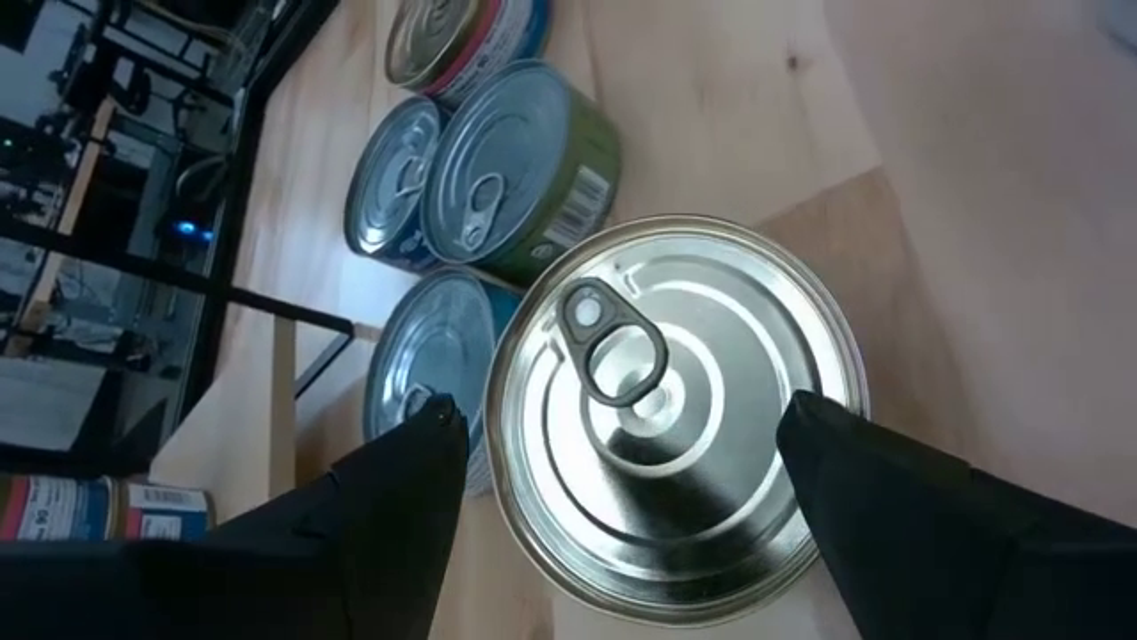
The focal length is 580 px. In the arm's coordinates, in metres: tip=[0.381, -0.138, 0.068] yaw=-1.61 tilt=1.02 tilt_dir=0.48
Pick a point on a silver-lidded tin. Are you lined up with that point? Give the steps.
Silver-lidded tin: pixel (675, 418)
Where the gripper would land if lowered straight down: (677, 446)
Error right in the picture ≈ 0.001 m
Error up in the picture ≈ 0.005 m
Picture right, in the arm's axes = (cos(yaw), sin(yaw)) = (cos(-1.61), sin(-1.61)) = (-0.039, -0.999)
Picture up, in the arm's axes = (-sin(yaw), cos(yaw)) = (0.999, -0.039)
Move = error right × picture right + error up × picture up = 0.001 × (-0.039, -0.999) + 0.005 × (0.999, -0.039) = (0.005, -0.001) m
Goal = tip + move = (0.381, -0.138) + (0.005, -0.001) = (0.386, -0.139) m
Distance to move = √(0.005² + (-0.001)²) = 0.005 m
Lined up (within 0.02 m)? 0.005 < 0.02, so yes
